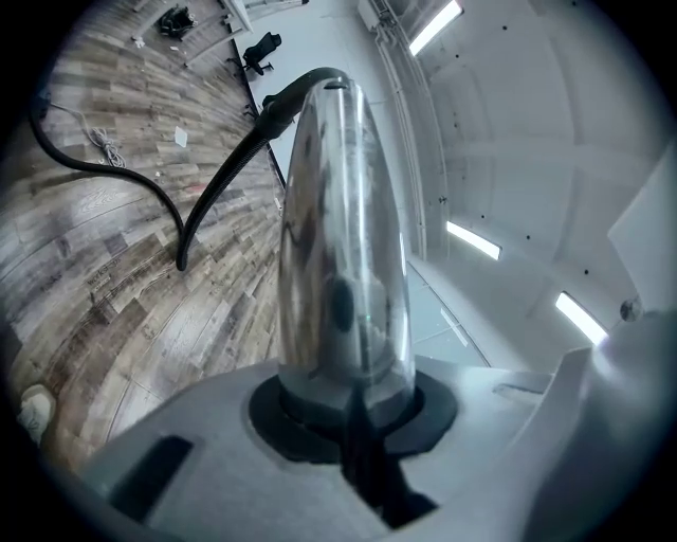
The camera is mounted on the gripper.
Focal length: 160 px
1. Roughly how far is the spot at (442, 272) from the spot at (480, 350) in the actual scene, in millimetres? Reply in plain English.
Taking depth into account, the spot at (442, 272) and the spot at (480, 350) are 1955 millimetres apart.
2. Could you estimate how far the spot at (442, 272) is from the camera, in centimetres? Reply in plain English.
In this image, the depth of the spot at (442, 272) is roughly 336.0 centimetres.
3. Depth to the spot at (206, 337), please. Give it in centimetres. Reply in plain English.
The spot at (206, 337) is at a depth of 70.8 centimetres.
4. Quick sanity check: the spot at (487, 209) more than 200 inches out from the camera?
No
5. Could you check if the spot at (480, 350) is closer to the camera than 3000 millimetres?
Yes
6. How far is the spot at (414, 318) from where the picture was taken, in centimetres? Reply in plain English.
The spot at (414, 318) sits 270.7 centimetres from the camera.
